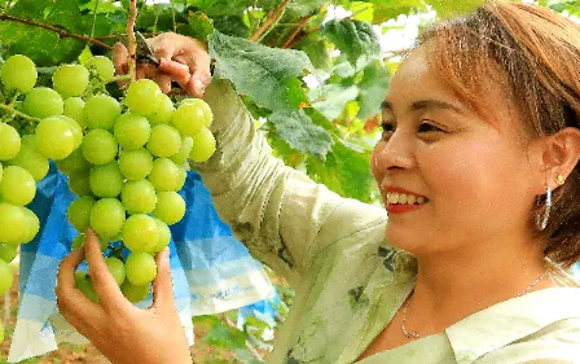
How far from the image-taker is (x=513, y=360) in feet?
4.24

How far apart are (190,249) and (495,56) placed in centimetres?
95

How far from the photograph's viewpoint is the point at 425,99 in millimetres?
1437

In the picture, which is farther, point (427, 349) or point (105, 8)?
point (105, 8)

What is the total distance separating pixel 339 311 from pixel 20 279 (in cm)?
73

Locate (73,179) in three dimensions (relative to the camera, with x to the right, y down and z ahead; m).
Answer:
(-0.32, 0.00, 1.15)

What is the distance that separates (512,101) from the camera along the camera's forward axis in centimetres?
142

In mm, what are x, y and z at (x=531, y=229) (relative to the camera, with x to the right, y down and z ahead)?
(430, 91, 1526)

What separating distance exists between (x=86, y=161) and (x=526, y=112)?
75 cm

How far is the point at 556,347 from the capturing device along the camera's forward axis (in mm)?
1296

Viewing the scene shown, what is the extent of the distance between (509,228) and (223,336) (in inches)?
90.9

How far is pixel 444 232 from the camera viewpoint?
1417mm

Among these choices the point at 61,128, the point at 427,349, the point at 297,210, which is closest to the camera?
the point at 61,128

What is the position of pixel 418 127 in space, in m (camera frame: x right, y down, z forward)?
(0.22, -0.09, 1.45)

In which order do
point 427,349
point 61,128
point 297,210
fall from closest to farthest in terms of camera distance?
point 61,128 → point 427,349 → point 297,210

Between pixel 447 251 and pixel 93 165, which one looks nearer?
pixel 93 165

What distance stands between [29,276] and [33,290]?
3 centimetres

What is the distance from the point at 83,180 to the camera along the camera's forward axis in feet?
3.76

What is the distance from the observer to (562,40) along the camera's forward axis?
148 centimetres

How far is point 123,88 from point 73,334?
0.68 metres

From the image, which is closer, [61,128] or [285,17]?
[61,128]

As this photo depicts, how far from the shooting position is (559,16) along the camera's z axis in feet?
5.16

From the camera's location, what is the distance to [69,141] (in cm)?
98
